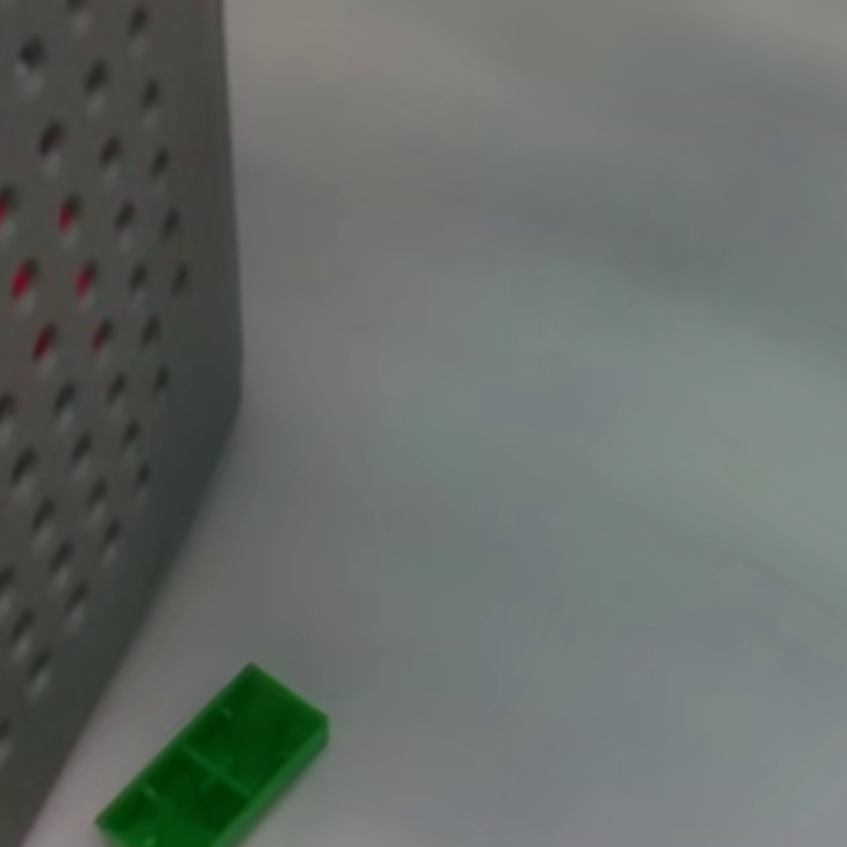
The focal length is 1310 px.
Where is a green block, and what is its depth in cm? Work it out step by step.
Position in the image: (178, 819)
Opposite edges: (172, 739), (258, 817)
Apparent size = sqrt((258 - 172)^2 + (817 - 739)^2) = 116 px
True size: about 1.7 cm
Depth = focal length * true size / apparent size = 1310 * 1.7 / 116 = 19.2 cm
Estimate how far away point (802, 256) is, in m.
0.281
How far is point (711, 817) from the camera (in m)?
0.212
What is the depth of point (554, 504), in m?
0.239
